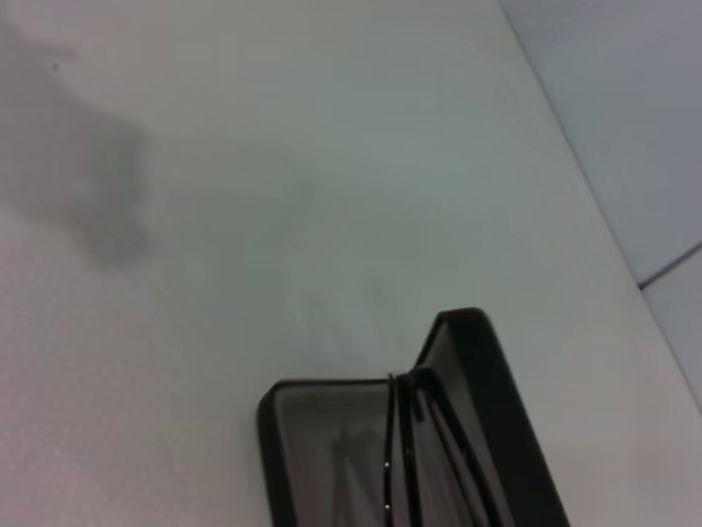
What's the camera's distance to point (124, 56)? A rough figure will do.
0.32 m
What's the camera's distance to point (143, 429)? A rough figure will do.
0.23 m
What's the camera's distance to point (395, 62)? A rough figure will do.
0.44 m
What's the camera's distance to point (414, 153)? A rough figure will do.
0.40 m
